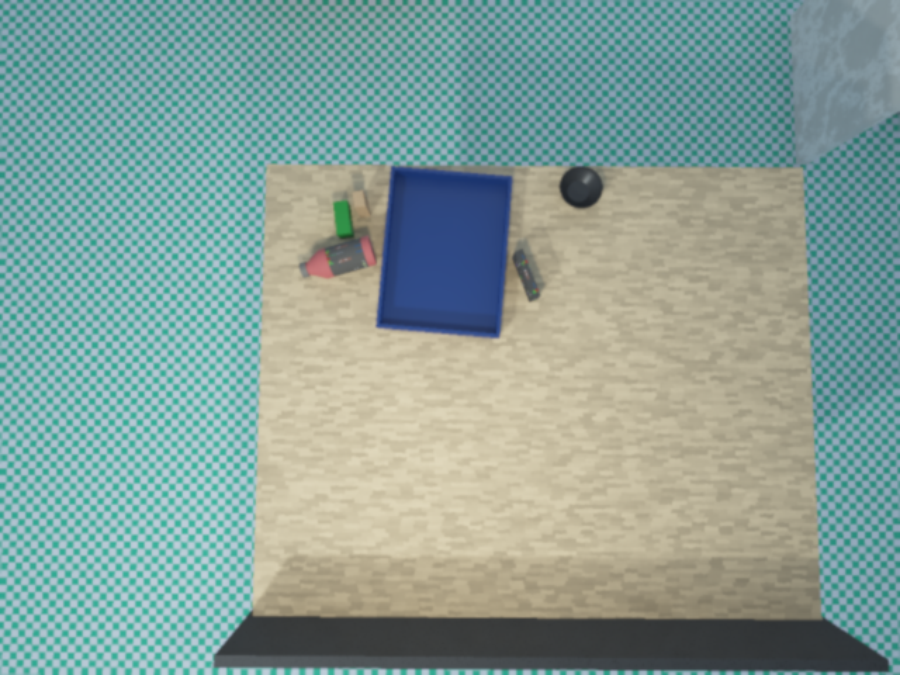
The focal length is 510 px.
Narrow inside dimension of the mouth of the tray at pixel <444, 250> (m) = 0.23 m
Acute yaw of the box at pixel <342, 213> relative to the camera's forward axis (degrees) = 8°
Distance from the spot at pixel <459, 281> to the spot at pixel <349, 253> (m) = 0.22 m
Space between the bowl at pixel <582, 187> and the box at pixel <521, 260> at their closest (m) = 0.13 m
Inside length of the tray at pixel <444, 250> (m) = 0.31 m
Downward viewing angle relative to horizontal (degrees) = 86°
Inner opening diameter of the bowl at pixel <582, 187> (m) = 0.08 m
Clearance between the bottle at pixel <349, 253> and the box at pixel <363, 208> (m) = 0.05 m
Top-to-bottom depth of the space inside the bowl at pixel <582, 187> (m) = 0.02 m
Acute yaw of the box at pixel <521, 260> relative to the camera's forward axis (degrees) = 21°
